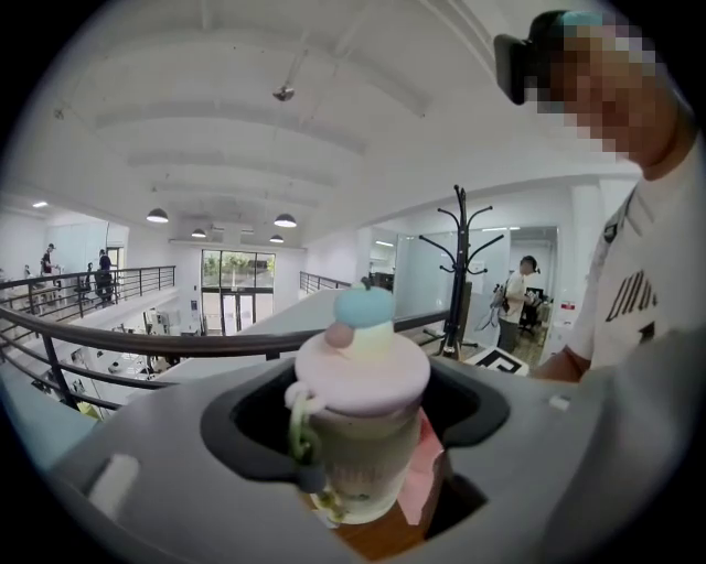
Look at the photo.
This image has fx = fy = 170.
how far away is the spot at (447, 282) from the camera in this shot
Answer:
That's 3.457 m.
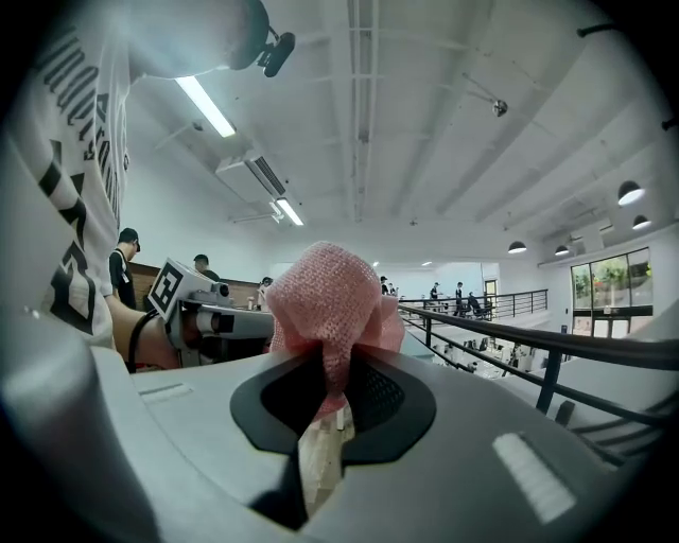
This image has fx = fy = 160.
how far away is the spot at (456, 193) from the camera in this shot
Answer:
That's 3.375 m.
